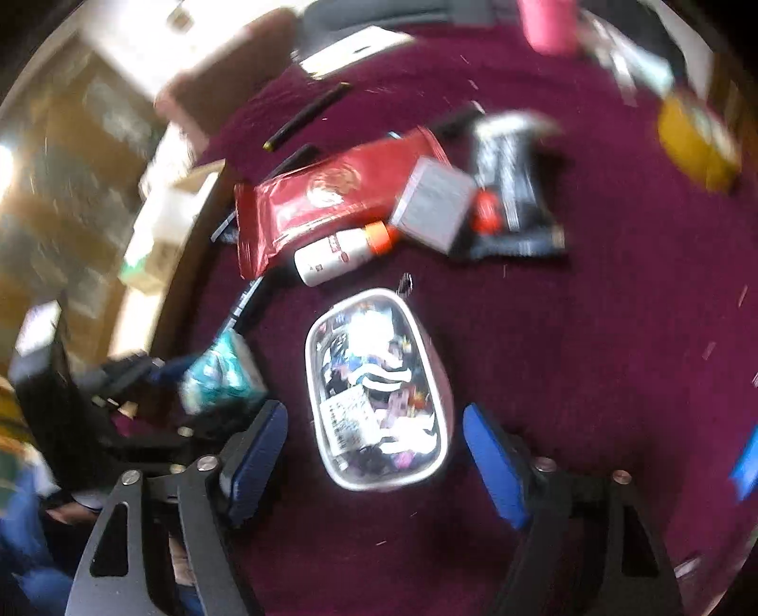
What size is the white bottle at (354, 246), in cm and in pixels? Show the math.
Physical span ≈ 6.5 cm
Opposite edges: (297, 271), (388, 232)
Apparent span = √((388 - 297)² + (271 - 232)²) = 99 px
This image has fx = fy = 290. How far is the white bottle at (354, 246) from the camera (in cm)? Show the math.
Distance from the camera = focal length × physical span / apparent span = 290 × 6.5 / 99 = 19.0 cm
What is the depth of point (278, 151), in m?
0.305
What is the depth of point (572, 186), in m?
0.161
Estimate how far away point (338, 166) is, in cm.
19.1
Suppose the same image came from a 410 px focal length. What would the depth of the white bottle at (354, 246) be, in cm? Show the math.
Distance from the camera = focal length × physical span / apparent span = 410 × 6.5 / 99 = 26.9 cm
